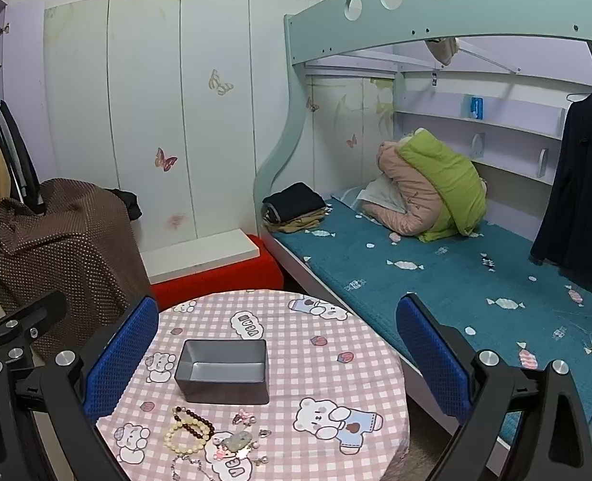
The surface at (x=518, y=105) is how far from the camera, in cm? 117.8
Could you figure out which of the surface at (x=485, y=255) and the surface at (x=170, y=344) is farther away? surface at (x=485, y=255)
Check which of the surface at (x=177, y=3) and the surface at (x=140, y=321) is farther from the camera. surface at (x=177, y=3)
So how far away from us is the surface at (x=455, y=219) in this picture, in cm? 136.9
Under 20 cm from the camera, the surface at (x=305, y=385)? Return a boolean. false
